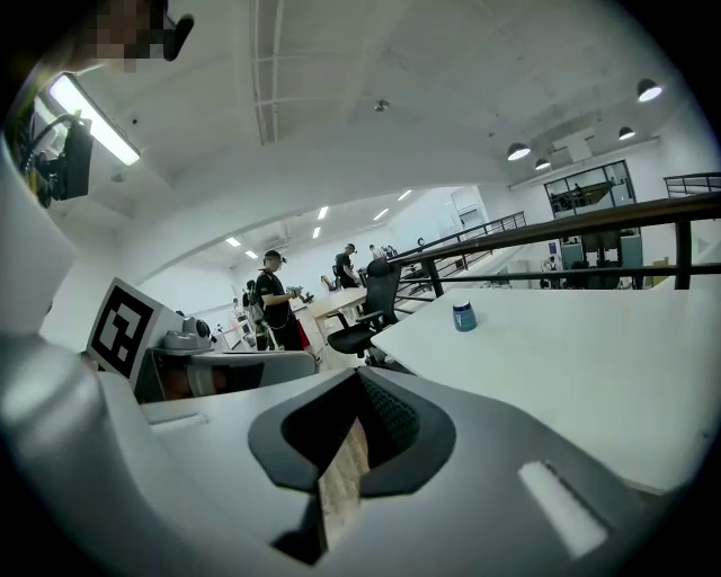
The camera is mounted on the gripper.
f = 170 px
Operator: which is nearer, the spot at (331,139) or the spot at (486,148)
Options: the spot at (486,148) | the spot at (331,139)
Robot: the spot at (331,139)
Operator: which is nearer, the spot at (457,139) or the spot at (202,323)
Options: the spot at (202,323) | the spot at (457,139)
Robot: the spot at (202,323)
Operator: which is nearer, the spot at (287,136) or the spot at (408,150)
Options: the spot at (287,136) | the spot at (408,150)
Robot: the spot at (287,136)
Operator: What's the 3D distance the spot at (408,150) to the spot at (457,139)?
Options: 7.30 meters | 0.79 meters | 3.48 meters | 1.66 meters
Robot: 1.66 meters
Operator: What is the distance between the camera and the spot at (341,130)?
Options: 3.34 meters | 2.28 meters | 4.89 meters
Robot: 2.28 meters
Operator: If you measured straight from the spot at (287,136) to the spot at (331,139) with a ruler, what would you get?
Options: 0.71 meters | 1.41 meters | 0.50 meters | 1.00 meters
Robot: 0.71 meters
Operator: Estimate the distance that separates the spot at (341,130) and the spot at (486,148).
Options: 3.98 meters | 7.92 meters
Robot: 3.98 meters
